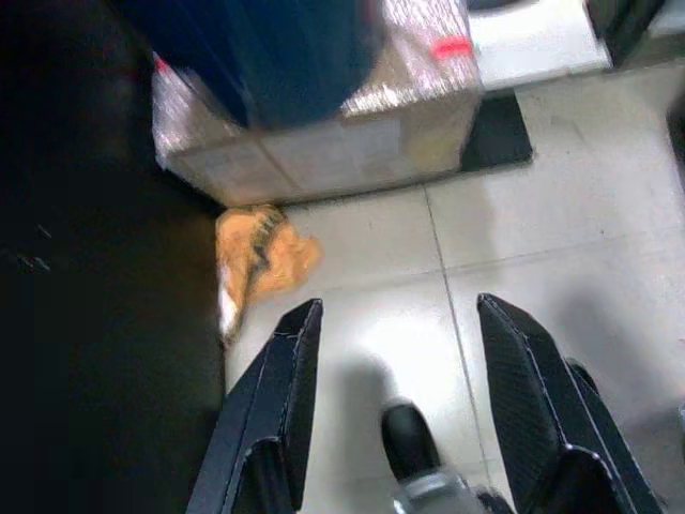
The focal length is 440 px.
**How far is the point at (519,362) from me, looking through this camera? Use a full sentence.**
The point at (519,362) lies at roughly 84 millimetres from the camera.

**From the pale tile floor at (514,214), how far is the point at (383,401)? Use a full sentence.**
The point at (383,401) lies at a distance from the pale tile floor at (514,214) of about 364 millimetres.

**Estimate, in the real 3D scene, the distance from the orange cloth at (258,258) to the point at (222,329). Use a full sentence.**
As the crow flies, the orange cloth at (258,258) to the point at (222,329) is 124 millimetres.

**Camera distance of the pale tile floor at (514,214)? Use a full sentence.**
Along the camera's viewing axis, the pale tile floor at (514,214) is 711 millimetres out.

**Depth estimate for the point at (594,47), please. Use a full sentence.**
Seen from the camera, the point at (594,47) lies at a depth of 726 millimetres.

